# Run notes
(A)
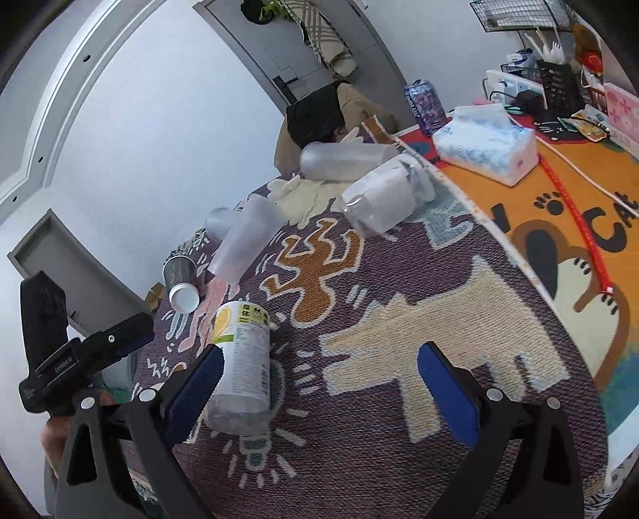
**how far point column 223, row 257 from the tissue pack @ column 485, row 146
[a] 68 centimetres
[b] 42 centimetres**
[b] 42 centimetres

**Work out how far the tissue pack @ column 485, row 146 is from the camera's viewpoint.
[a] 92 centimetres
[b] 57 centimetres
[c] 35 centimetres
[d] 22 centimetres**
[d] 22 centimetres

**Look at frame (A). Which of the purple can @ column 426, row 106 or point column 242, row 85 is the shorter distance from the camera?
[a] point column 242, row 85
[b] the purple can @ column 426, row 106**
[b] the purple can @ column 426, row 106

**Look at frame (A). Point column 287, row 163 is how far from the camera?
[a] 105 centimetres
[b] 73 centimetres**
[a] 105 centimetres

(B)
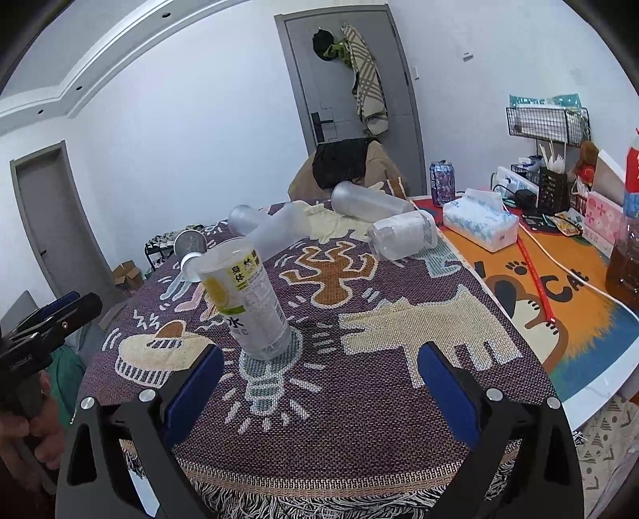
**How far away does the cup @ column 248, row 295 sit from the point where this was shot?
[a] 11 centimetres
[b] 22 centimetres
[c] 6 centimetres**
[b] 22 centimetres

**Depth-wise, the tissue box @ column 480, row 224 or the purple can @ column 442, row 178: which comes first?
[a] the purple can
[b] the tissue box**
[b] the tissue box

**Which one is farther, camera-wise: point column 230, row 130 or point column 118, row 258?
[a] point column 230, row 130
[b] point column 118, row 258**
[b] point column 118, row 258

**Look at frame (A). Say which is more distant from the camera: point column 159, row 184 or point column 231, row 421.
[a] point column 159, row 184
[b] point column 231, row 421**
[a] point column 159, row 184

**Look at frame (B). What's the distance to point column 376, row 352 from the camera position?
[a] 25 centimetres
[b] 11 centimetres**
[a] 25 centimetres

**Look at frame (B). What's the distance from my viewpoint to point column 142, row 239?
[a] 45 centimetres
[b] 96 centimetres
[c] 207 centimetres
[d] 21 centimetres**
[c] 207 centimetres

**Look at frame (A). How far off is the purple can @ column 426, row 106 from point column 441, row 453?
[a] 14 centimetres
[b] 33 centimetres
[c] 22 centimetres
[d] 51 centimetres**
[d] 51 centimetres

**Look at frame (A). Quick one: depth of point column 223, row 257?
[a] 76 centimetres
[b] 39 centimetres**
[b] 39 centimetres

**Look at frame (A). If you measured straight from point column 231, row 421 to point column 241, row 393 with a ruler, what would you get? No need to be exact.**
3 centimetres

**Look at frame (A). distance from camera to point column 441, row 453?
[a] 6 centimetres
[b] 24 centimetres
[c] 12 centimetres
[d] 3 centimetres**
[c] 12 centimetres

